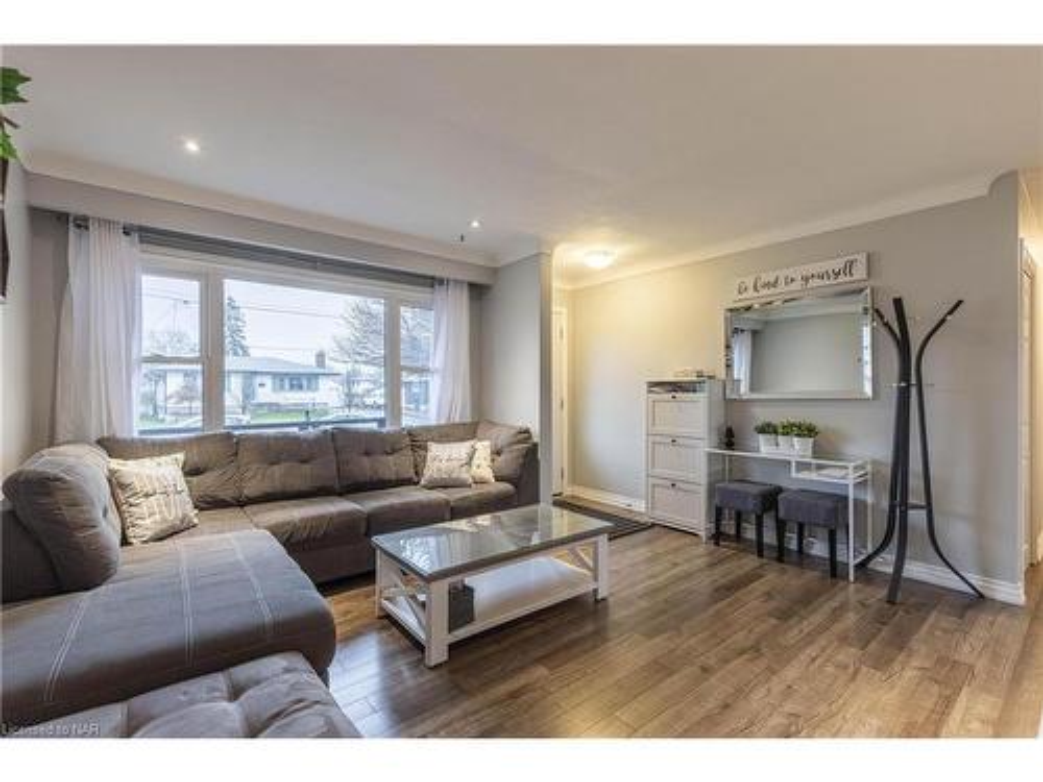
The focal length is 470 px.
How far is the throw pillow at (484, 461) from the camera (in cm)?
359.8
